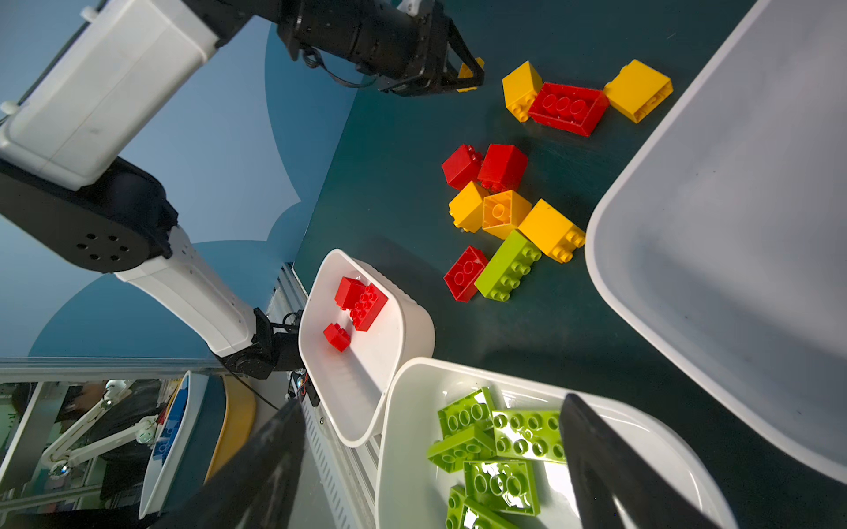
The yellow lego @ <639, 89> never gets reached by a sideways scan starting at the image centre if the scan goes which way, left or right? Left
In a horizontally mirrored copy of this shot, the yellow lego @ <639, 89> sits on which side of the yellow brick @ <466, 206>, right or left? Left
